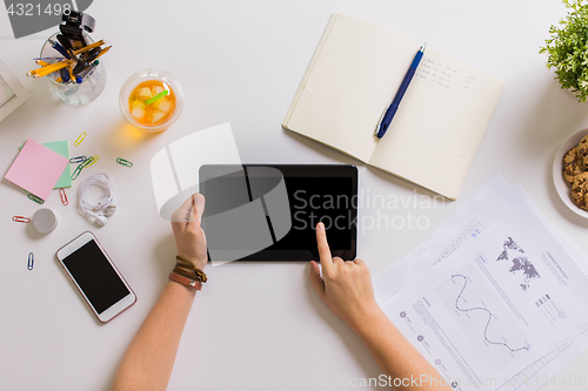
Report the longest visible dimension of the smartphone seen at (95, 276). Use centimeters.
13.2 cm.
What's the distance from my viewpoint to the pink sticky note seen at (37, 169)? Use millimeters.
684 mm.
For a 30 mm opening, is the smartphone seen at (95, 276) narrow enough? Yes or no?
No.
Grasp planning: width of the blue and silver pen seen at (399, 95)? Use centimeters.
1.0 cm.
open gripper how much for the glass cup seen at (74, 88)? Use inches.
4.0 in.
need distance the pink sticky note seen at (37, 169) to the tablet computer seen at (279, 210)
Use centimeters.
38.6 cm.
